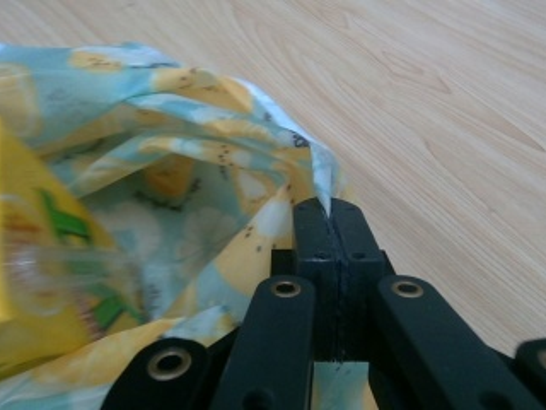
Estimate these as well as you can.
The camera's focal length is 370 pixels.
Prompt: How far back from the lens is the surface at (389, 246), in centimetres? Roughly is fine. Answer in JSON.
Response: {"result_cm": 20}

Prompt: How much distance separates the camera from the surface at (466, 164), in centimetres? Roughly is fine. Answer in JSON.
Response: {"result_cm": 22}

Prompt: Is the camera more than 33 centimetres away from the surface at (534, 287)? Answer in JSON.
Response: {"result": false}

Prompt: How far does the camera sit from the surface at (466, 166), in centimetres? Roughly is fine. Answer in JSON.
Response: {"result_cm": 22}

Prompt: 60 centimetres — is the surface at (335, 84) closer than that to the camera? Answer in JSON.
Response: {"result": true}

